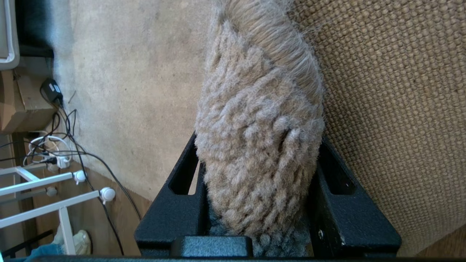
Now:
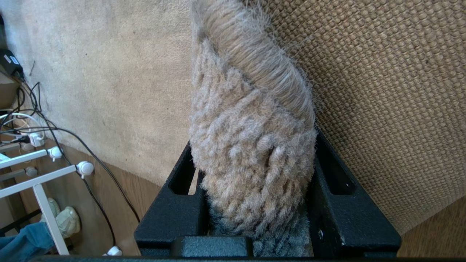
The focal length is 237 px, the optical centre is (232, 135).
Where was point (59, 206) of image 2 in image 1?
[72, 229]
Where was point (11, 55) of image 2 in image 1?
[55, 84]
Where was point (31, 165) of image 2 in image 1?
[52, 185]
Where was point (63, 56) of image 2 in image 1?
[102, 89]
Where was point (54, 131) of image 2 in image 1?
[81, 155]
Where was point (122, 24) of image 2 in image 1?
[164, 67]
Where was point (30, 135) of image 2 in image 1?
[58, 157]
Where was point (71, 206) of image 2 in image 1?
[85, 230]
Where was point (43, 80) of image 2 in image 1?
[80, 108]
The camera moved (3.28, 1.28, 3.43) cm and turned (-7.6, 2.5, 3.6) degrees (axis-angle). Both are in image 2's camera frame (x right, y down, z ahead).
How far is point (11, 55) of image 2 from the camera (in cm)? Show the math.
Same point in image 1: (55, 84)
Lens distortion: small
With the camera's turn undone = (55, 84) rotated by (7.6, -2.5, -3.6) degrees = (27, 60)
Disparity in x = 27 − 11 = 16 px
Pixels from centre = 27 − 232 = -205 px
Depth = (focal length × move right − pixels from centre × move ahead) / disparity = (237 × 3.28 − (-205) × 3.43) / 16 = (777.36 − (-703.15)) / 16 = 1480.51 / 16 = 92.5 cm
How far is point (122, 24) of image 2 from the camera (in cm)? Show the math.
Same point in image 1: (164, 67)
Lens distortion: small
With the camera's turn undone = (164, 67) rotated by (7.6, -2.5, -3.6) degrees = (144, 35)
Disparity in x = 144 − 122 = 22 px
Pixels from centre = 144 − 232 = -88 px
Depth = (focal length × move right − pixels from centre × move ahead) / disparity = (237 × 3.28 − (-88) × 3.43) / 22 = (777.36 − (-301.84)) / 22 = 1079.2 / 22 = 49.1 cm
